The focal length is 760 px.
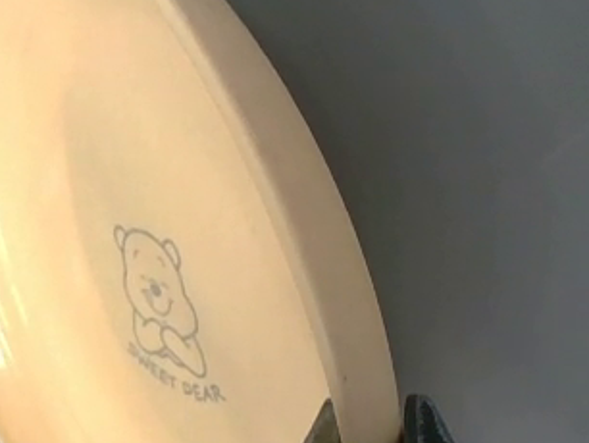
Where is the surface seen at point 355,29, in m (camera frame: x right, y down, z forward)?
(0.018, -0.053, 0.217)

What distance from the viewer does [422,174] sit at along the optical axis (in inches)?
8.49

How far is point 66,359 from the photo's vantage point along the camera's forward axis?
0.23 meters

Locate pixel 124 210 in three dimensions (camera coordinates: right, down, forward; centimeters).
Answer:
(-4.1, -0.2, 19.4)

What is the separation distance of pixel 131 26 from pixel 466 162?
0.10m

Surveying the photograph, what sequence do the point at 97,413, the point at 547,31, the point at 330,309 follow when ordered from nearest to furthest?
1. the point at 330,309
2. the point at 547,31
3. the point at 97,413

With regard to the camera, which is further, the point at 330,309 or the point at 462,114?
the point at 462,114

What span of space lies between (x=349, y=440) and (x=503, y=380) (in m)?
0.12

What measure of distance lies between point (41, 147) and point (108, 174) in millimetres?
27

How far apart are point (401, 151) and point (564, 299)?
63 millimetres

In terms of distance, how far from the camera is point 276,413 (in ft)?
0.55

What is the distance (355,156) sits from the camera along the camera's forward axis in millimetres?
221

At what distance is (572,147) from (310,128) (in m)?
0.07

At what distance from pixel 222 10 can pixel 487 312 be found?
0.13m

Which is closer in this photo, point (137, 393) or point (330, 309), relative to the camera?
point (330, 309)

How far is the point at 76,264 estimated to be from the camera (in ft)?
0.71

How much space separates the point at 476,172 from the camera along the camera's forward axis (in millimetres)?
211

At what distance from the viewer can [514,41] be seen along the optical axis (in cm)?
20.5

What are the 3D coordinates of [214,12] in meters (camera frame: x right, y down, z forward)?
(-0.011, -0.030, 0.116)

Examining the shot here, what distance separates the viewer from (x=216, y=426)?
19.0 cm

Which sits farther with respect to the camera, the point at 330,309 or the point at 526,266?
the point at 526,266

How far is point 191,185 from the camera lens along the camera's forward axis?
167mm

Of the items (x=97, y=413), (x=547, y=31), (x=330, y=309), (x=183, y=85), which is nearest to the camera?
(x=330, y=309)
